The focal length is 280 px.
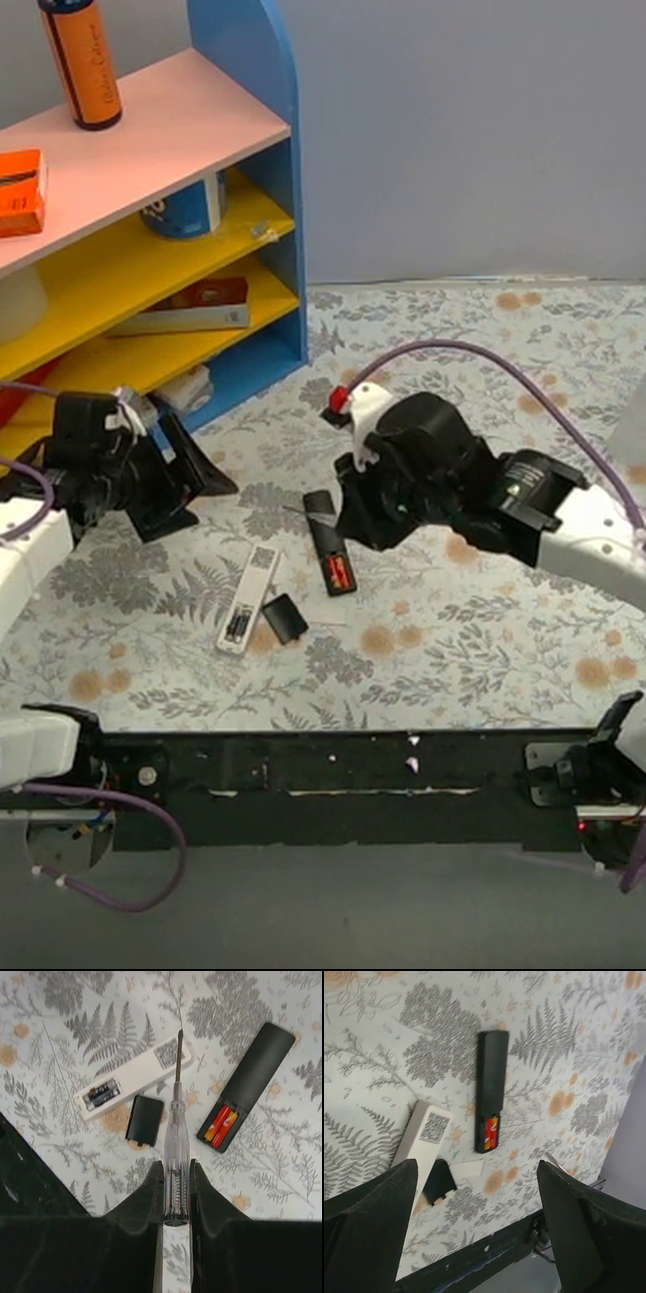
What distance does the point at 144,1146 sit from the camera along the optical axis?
13.53 inches

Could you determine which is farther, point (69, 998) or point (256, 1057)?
point (69, 998)

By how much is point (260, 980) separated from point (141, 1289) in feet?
1.110

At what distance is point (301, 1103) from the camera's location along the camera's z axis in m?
0.295

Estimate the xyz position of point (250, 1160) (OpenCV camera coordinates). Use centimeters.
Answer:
(10.2, 3.2, 31.1)

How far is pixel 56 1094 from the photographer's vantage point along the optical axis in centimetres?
37.3

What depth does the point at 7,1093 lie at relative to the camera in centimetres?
39.3

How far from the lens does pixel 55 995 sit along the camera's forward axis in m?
0.370

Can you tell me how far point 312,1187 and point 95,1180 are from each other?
257 mm

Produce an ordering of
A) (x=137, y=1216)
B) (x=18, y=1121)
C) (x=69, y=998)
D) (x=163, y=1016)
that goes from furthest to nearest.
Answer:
(x=18, y=1121) > (x=69, y=998) > (x=163, y=1016) > (x=137, y=1216)

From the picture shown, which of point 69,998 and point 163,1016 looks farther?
point 69,998

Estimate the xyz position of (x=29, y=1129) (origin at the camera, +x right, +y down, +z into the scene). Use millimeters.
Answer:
(-175, -3, 385)

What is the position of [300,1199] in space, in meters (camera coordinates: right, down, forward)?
(0.154, 0.075, 0.298)

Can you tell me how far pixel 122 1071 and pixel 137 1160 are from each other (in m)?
0.108

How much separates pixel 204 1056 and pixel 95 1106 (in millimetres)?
141

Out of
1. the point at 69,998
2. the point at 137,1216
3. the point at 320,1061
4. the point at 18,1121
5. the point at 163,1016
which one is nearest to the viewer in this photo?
the point at 137,1216

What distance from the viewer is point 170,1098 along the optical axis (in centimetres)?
33.3

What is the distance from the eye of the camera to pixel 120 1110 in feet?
1.150

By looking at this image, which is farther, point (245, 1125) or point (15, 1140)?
point (15, 1140)

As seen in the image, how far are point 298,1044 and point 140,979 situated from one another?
0.202 meters

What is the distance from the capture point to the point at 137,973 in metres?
0.339

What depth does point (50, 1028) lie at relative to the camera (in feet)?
1.223

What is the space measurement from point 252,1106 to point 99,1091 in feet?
0.580
